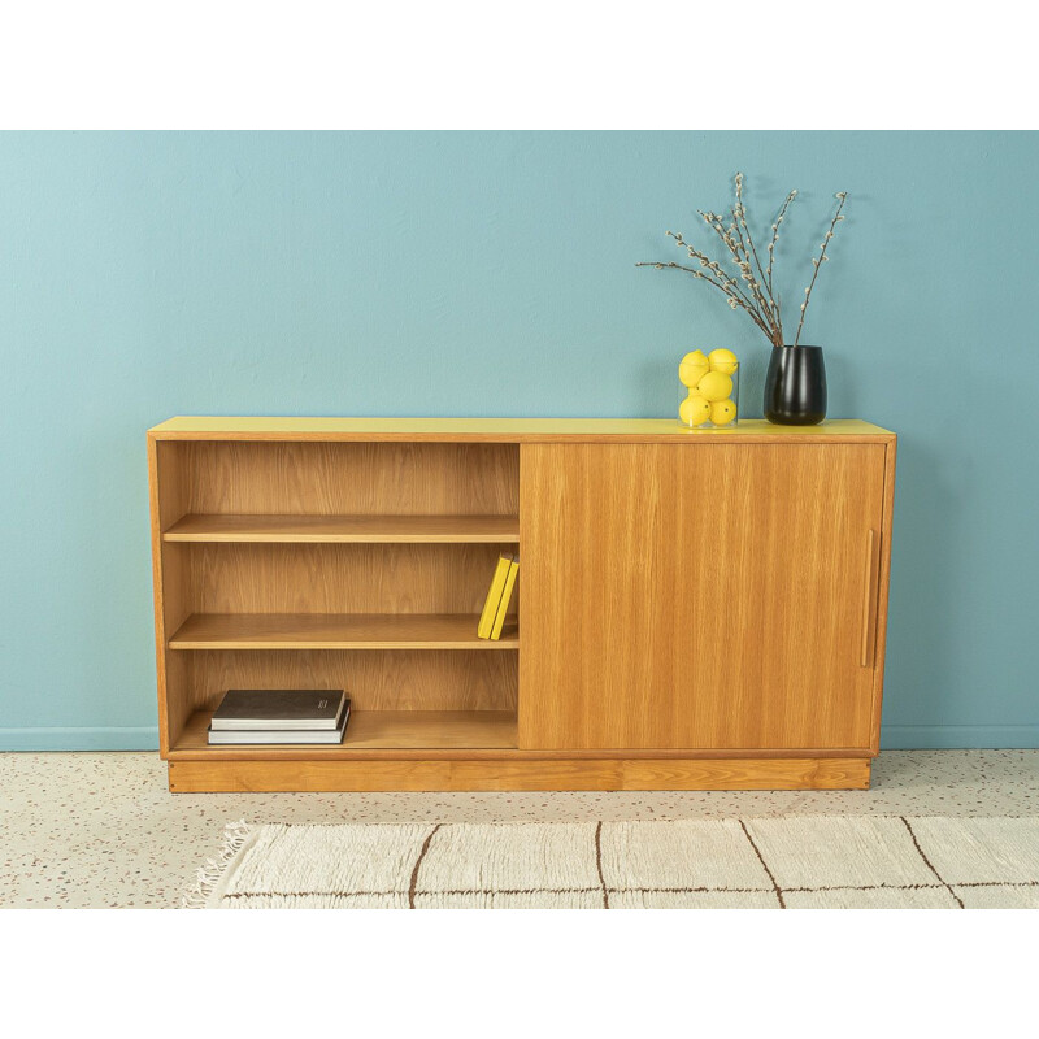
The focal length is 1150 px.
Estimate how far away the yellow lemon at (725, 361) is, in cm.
333.2
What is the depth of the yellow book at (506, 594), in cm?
332.6
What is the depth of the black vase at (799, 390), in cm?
331.4
